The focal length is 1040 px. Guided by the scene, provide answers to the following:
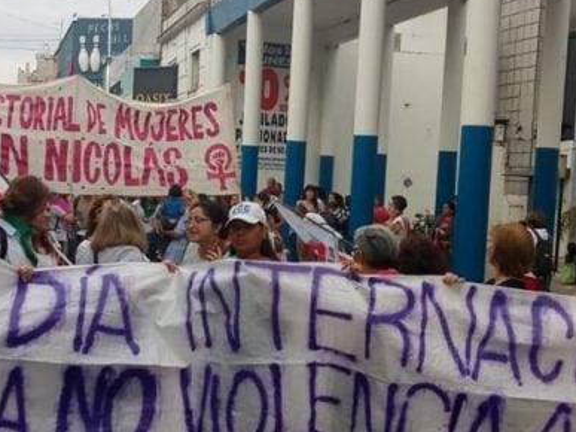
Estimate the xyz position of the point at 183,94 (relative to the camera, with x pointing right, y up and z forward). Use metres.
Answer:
(-3.30, 3.83, 32.89)

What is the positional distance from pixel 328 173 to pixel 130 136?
62.7 feet

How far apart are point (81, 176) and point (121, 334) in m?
3.93

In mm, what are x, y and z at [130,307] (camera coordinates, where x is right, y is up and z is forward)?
(-754, -437, 4939)

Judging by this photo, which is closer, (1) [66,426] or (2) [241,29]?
(1) [66,426]

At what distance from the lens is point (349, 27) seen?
2521 cm

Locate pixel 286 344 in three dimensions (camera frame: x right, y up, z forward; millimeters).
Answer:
(-8, -621, 4991)

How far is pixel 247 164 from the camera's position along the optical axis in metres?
24.0

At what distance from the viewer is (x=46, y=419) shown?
4810mm

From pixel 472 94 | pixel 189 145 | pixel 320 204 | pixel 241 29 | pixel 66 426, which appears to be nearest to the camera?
pixel 66 426

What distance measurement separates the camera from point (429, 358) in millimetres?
4931

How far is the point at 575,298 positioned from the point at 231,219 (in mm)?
1733

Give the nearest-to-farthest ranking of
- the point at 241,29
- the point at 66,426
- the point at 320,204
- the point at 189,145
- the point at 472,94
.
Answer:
the point at 66,426 < the point at 189,145 < the point at 472,94 < the point at 320,204 < the point at 241,29

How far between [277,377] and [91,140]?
419cm

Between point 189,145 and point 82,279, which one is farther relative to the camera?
point 189,145

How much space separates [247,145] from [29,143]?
15.5 meters

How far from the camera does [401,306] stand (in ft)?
16.3

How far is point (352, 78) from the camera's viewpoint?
2914 cm

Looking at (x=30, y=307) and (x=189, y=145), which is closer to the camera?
(x=30, y=307)

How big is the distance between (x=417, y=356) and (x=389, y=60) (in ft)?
71.5

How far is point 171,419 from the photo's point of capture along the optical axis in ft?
16.0

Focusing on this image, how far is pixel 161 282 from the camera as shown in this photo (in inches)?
196

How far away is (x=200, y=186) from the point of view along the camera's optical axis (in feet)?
29.7
